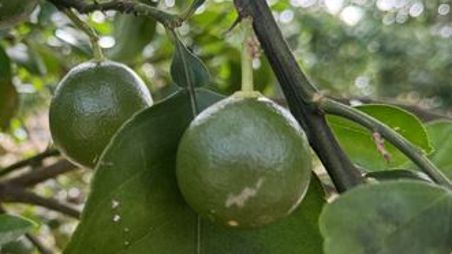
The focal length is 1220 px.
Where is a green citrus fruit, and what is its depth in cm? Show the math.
Position in the image: (243, 163)
Edges: (178, 180), (307, 145)
Apparent size = sqrt((307 - 178)^2 + (180 - 145)^2) = 134 px
True size: about 4.0 cm
Depth = focal length * true size / apparent size = 1220 * 4.0 / 134 = 36.4 cm
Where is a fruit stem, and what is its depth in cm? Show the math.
Position in the image: (247, 56)
Edges: (246, 93), (247, 18)
Apparent size = sqrt((247 - 246)^2 + (93 - 18)^2) = 75 px
True size: about 2.3 cm
Depth = focal length * true size / apparent size = 1220 * 2.3 / 75 = 37.4 cm
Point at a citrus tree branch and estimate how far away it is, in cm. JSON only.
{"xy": [261, 19], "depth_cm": 36.9}
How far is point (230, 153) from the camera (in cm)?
35.7
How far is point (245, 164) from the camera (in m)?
0.35
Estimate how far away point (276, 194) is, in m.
0.36
